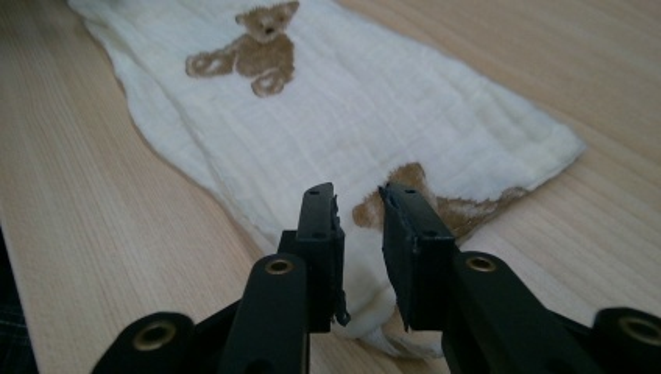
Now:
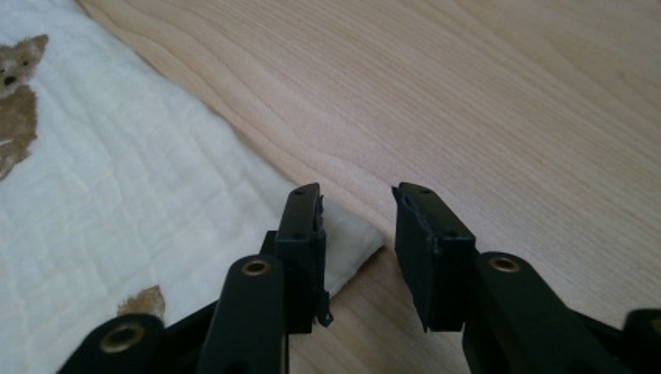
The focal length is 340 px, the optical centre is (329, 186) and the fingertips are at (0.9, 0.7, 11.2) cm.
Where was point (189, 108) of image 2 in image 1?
[423, 50]
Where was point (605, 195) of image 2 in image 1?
out of view
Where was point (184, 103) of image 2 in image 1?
[419, 47]
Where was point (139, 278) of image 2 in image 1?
[401, 156]
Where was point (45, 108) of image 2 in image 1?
[300, 49]
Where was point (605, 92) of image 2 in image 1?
out of view
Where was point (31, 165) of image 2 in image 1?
[297, 85]
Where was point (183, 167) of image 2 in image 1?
[424, 87]
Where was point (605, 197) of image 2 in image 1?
out of view
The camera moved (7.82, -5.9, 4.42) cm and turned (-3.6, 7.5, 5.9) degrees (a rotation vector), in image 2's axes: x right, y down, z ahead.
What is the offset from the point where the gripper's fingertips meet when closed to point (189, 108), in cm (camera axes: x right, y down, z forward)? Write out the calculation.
Same point in image 1: (423, 50)
Lens distortion: small
Without the rotation = (423, 50) rotated by (3.6, -7.5, -5.9) degrees = (363, 21)
Disparity in x = 363 - 189 = 174 px
Pixels from centre = 363 - 329 = 34 px
Depth = (focal length * move right - pixels from centre * move ahead) / disparity = (340 * 7.82 - 34 * 4.42) / 174 = (2658.8 - 150.28) / 174 = 2508.52 / 174 = 14.4 cm
Right of the camera = (x - centre x) * depth / focal length = (189 - 329) * 14.4 / 340 = -5.9 cm
Down from the camera = (y - centre y) * depth / focal length = (108 - 186) * 14.4 / 340 = -3.3 cm
From the fingertips = (right, down, depth) - fingertips = (-5.9, -3.3, 14.4) - (0.9, 0.7, 11.2) = (-6.8, -4.0, 3.2) cm
Between the fingers? no
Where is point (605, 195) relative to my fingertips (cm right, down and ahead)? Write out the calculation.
Same point in image 1: out of view, so can't triangulate
Depth by eye: about 12.2 cm
Right of the camera = (x - centre x) * depth / focal length = (605 - 329) * 12.2 / 340 = 9.9 cm
Down from the camera = (y - centre y) * depth / focal length = (195 - 186) * 12.2 / 340 = 0.3 cm
From the fingertips = (right, down, depth) - fingertips = (9.9, 0.3, 12.2) - (0.9, 0.7, 11.2) = (9.0, -0.4, 1.0) cm
Between the fingers? no
